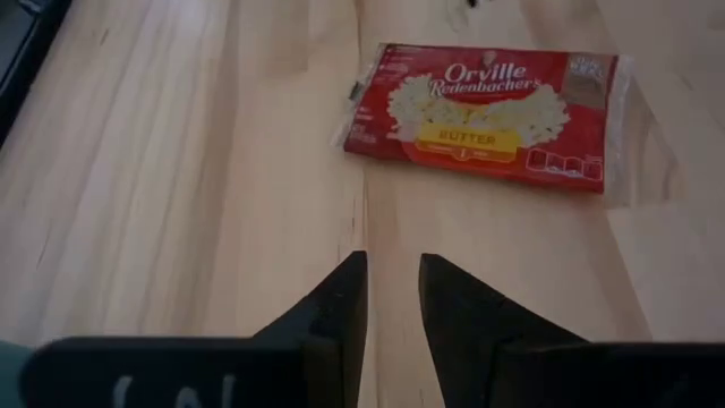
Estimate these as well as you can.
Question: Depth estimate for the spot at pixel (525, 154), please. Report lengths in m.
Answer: about 0.227 m

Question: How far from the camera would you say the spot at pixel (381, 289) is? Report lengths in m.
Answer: about 0.226 m

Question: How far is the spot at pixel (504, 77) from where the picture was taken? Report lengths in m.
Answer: about 0.252 m

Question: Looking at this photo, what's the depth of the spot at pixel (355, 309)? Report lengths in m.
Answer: about 0.073 m

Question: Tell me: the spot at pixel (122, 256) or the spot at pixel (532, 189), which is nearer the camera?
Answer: the spot at pixel (532, 189)

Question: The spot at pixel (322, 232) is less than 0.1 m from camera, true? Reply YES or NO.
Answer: NO

